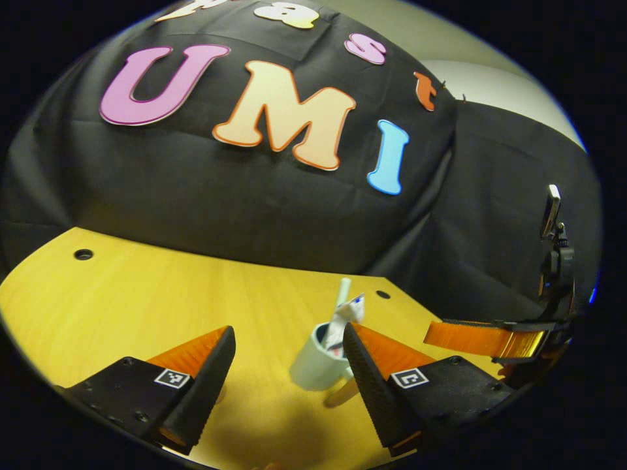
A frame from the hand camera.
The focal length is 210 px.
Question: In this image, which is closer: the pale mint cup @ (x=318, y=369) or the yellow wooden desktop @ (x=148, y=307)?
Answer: the pale mint cup

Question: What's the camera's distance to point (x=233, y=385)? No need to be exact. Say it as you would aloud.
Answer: one hundred seventy-five millimetres

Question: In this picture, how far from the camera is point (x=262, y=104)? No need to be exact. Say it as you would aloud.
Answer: four hundred three millimetres

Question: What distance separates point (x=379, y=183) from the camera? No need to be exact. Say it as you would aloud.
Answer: six hundred ten millimetres

